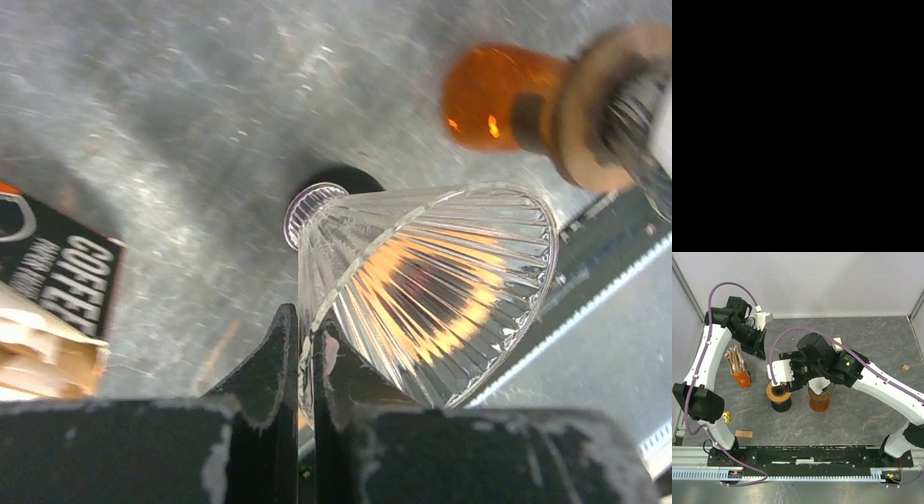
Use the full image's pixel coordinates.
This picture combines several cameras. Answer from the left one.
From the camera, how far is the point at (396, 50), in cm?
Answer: Looks like 36.3 cm.
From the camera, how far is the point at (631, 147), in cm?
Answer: Looks like 25.1 cm.
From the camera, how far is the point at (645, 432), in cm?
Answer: Looks like 73.2 cm.
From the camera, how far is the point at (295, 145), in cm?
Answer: Looks like 36.1 cm.
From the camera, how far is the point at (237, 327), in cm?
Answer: Looks like 40.2 cm.
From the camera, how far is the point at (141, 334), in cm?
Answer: Looks like 37.1 cm.
